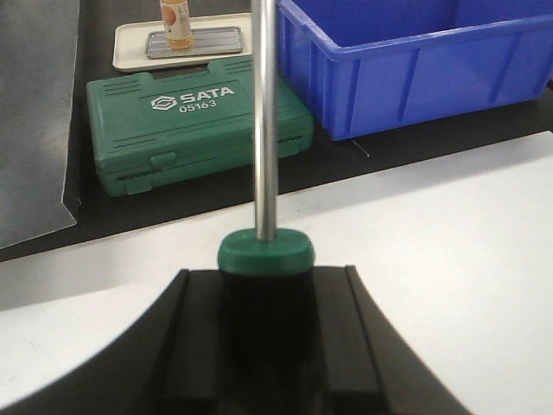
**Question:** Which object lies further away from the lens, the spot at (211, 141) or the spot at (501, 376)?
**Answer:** spot at (211, 141)

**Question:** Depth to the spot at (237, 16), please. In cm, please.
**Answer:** 114.9

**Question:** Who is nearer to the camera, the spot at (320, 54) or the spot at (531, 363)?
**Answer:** spot at (531, 363)

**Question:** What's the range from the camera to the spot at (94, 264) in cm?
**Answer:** 60.3

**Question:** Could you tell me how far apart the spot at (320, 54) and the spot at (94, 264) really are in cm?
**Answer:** 46.7

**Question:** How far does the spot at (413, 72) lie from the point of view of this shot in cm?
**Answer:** 68.3

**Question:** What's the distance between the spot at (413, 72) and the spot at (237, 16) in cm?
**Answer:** 62.5

